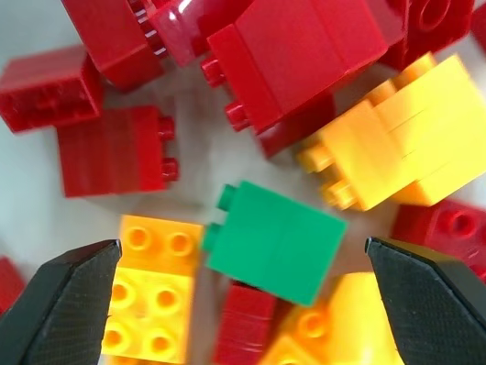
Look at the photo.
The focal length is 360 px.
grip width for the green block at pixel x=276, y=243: 37 mm
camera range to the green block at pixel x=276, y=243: 117 mm
